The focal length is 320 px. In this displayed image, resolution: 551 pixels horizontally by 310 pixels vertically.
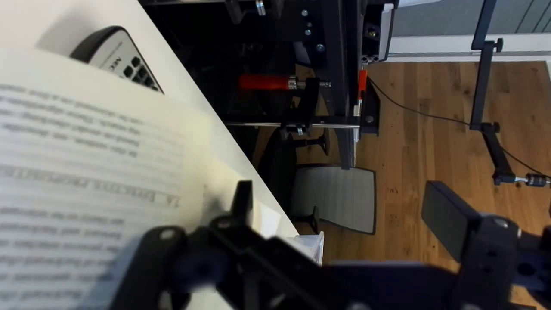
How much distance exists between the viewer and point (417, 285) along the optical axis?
0.287 ft

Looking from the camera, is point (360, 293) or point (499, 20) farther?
point (499, 20)

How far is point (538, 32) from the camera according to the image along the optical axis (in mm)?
2216

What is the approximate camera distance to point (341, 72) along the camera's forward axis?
35.1cm

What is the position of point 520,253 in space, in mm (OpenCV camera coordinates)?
(85, 34, 111)

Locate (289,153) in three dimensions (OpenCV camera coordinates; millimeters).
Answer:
(69, -16, 1851)

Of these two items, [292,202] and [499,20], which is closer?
[292,202]

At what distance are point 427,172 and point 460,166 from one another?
8.32 inches

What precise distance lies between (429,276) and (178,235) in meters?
0.079

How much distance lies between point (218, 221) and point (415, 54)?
291.2 centimetres

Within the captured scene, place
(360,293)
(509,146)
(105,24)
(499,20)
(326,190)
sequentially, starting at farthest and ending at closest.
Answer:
(499,20)
(509,146)
(326,190)
(105,24)
(360,293)

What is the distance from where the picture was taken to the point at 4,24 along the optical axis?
0.515 ft

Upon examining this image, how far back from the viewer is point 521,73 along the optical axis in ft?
7.424

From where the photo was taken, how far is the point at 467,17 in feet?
7.604

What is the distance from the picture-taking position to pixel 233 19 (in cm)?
26.2

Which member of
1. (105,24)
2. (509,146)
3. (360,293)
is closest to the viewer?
(360,293)

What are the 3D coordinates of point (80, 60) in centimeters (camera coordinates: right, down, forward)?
(-11.5, -5.6, 18.3)

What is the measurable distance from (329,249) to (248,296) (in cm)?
192.4

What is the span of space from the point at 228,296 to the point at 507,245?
0.091 meters

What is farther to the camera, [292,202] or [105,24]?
[292,202]

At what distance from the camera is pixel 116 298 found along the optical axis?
8.1 centimetres

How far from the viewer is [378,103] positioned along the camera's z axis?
41.6 cm

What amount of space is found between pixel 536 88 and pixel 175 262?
9.208 ft
